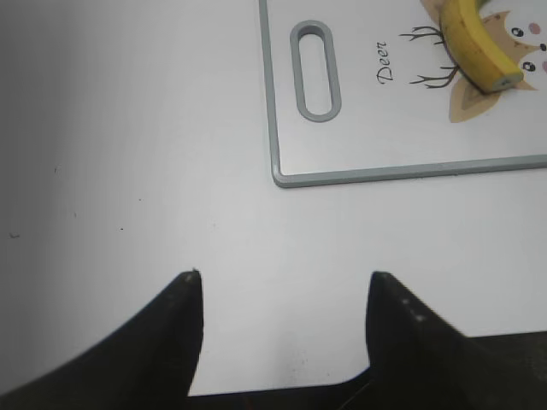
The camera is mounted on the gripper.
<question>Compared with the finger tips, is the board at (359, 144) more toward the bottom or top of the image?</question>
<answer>Top</answer>
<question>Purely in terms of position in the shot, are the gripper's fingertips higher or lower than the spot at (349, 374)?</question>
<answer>Higher</answer>
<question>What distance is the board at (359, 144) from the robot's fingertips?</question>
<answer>Roughly 272 mm</answer>
